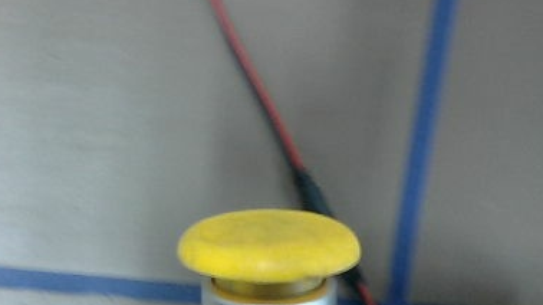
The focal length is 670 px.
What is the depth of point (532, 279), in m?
0.31
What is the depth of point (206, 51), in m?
0.29
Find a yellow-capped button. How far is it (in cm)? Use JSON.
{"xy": [257, 246], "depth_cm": 13.7}
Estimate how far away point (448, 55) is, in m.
0.29
